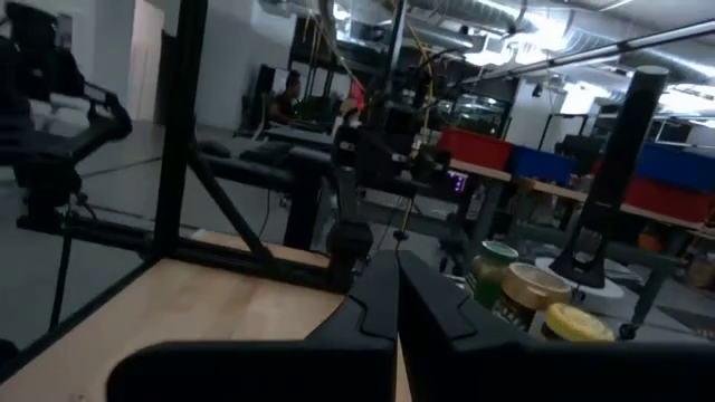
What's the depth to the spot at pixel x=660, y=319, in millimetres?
About 3119 millimetres.
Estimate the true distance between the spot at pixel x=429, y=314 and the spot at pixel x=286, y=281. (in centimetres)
About 73.2 centimetres.
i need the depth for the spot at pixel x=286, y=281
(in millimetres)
About 766 millimetres.
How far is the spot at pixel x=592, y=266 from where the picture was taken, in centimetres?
About 174.5 centimetres.
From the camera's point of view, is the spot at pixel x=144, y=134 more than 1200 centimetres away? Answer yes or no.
No.
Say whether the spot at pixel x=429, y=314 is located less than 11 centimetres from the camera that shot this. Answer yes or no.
Yes.
